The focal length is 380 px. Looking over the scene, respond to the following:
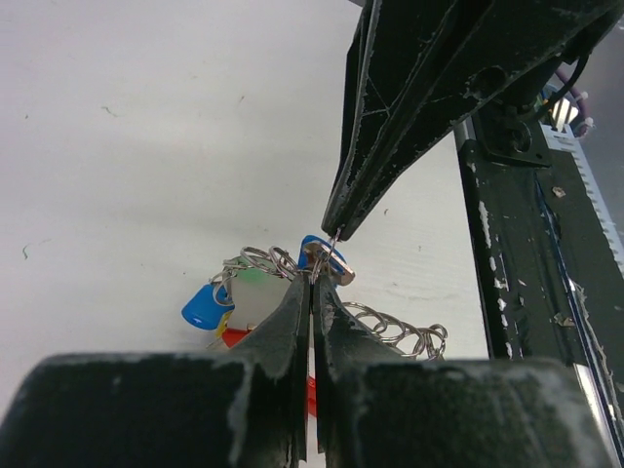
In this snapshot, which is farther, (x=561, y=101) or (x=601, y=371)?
(x=561, y=101)

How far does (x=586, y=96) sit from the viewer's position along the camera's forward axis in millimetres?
424

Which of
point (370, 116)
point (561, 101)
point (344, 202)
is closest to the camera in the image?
point (370, 116)

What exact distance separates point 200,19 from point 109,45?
0.099m

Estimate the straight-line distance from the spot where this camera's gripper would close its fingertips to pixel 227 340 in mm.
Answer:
81

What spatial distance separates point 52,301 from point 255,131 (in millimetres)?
195

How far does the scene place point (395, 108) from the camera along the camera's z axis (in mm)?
110

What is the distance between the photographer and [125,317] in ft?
0.738

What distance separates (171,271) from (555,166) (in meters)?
0.353

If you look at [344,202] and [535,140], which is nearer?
[344,202]

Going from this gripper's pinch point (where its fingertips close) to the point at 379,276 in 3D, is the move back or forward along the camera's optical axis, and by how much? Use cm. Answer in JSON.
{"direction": "forward", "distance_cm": 12.1}

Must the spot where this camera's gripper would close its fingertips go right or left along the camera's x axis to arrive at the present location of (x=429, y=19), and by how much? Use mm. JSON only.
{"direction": "right", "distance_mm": 29}

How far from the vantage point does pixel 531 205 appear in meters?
0.330

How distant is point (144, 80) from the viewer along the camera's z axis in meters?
0.337

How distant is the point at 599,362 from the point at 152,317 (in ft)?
0.970

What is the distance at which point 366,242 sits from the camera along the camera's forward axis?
0.931 feet

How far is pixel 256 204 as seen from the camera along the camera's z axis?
0.936 feet

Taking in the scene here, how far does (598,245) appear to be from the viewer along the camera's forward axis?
0.314 metres

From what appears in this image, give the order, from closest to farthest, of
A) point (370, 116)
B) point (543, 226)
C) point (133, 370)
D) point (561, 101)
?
point (133, 370) < point (370, 116) < point (543, 226) < point (561, 101)

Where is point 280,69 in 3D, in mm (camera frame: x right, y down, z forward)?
(-38, -163, 378)

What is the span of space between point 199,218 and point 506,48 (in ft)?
0.738

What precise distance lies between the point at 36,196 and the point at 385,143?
255 mm

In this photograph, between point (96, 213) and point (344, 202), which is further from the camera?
point (96, 213)

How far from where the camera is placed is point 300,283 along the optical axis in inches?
5.11

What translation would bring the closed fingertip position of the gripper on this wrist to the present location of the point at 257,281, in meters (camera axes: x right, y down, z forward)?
(-0.025, 0.002, 0.023)

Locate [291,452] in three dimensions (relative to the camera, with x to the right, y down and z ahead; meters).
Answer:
(-0.005, 0.038, 0.065)

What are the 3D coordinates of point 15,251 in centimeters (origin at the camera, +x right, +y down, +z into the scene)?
(-18.9, 1.1, 23.5)
